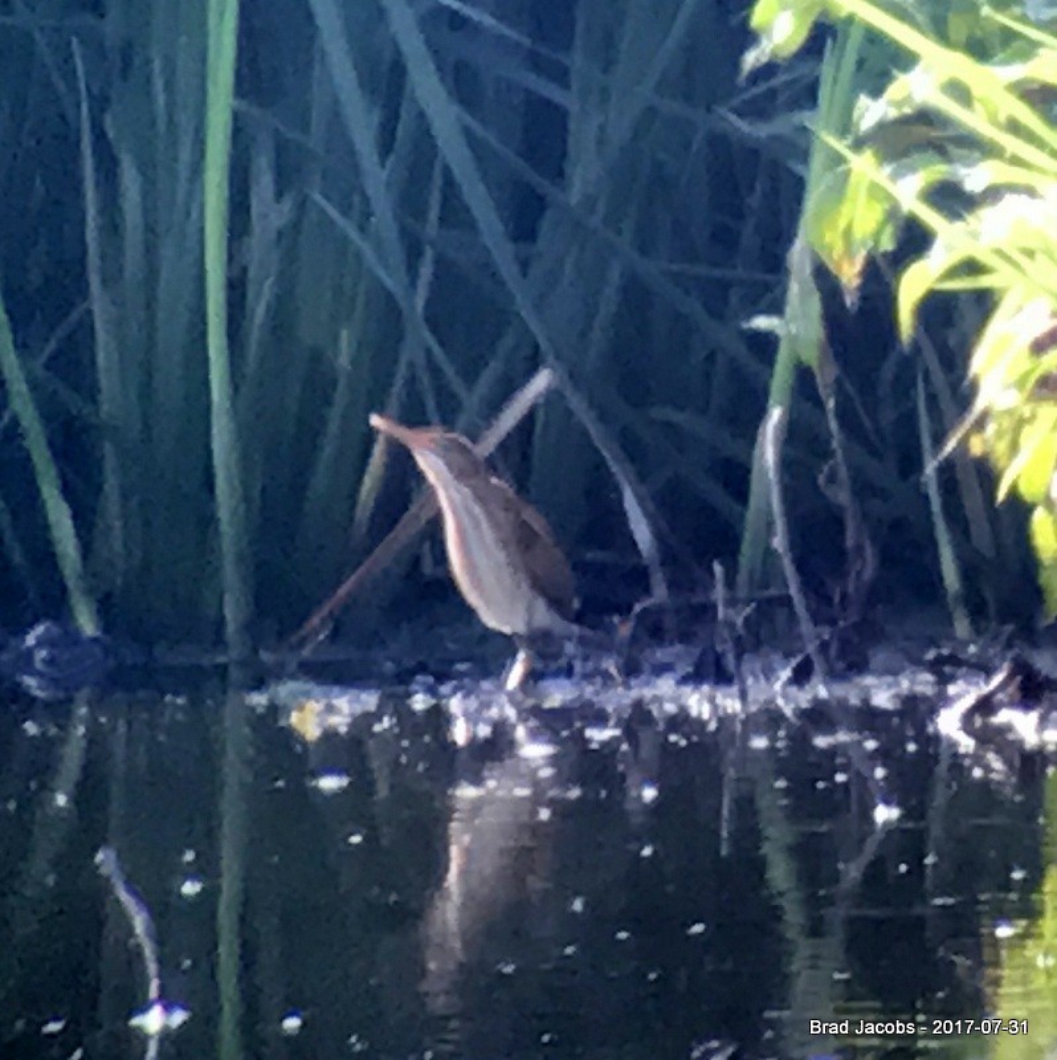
If you measured from the camera, would the spot at (749, 864) or the spot at (360, 738) be closer? The spot at (749, 864)
i need the depth for the spot at (146, 514)
Measure in cm. Approximately 293 cm
Roughly how far is the spot at (146, 514) from the bird @ (494, 545) in the actual scene? Measure in cm. Approximately 31 cm
How far back from the lens is the bird? Measure in cm. Approximately 282 cm
Tell me the distance from the viewpoint to the spot at (847, 623). Measure in cm. Approximately 281 cm
